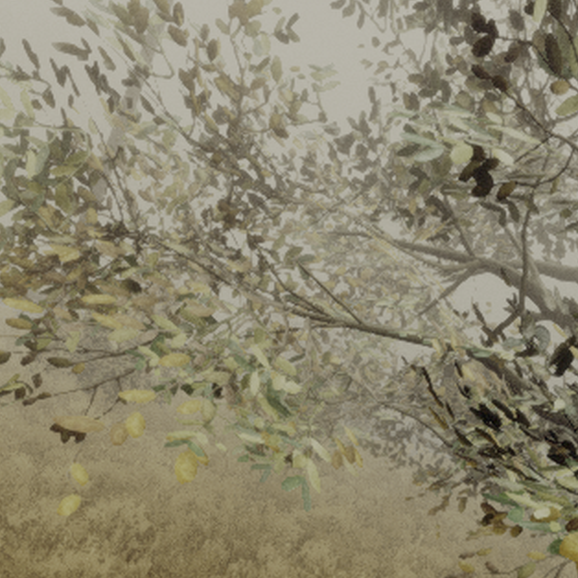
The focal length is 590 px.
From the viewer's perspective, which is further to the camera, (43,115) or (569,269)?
(43,115)

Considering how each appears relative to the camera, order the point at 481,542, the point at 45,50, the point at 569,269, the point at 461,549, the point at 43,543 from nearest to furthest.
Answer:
the point at 43,543 < the point at 569,269 < the point at 461,549 < the point at 481,542 < the point at 45,50

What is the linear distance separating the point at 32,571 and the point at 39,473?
3.02 m

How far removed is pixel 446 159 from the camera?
449 centimetres

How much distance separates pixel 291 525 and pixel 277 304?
15.3 feet

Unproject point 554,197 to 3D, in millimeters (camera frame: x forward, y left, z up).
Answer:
(8651, -4070, 1363)

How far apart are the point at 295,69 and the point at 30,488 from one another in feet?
18.5

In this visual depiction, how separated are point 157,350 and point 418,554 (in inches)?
278

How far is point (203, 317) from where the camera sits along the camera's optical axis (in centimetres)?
454

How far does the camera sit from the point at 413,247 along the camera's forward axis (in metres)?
6.63

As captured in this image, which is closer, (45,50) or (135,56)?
(135,56)

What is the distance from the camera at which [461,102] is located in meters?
4.30

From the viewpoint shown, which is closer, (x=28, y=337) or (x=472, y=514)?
(x=28, y=337)

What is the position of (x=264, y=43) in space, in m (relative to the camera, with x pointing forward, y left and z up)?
(5.27, 0.14, 1.98)

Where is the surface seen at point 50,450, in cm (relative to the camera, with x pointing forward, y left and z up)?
(863, 323, -231)

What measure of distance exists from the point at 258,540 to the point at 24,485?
2.68 metres

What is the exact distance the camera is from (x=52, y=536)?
19.5 feet

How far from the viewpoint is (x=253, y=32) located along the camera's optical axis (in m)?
4.80

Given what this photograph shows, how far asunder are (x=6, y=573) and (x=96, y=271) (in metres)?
2.64

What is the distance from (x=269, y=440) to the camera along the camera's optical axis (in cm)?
324

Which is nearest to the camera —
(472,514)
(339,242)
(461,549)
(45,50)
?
(339,242)

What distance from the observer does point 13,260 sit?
4.84 m

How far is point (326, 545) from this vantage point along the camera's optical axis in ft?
24.2
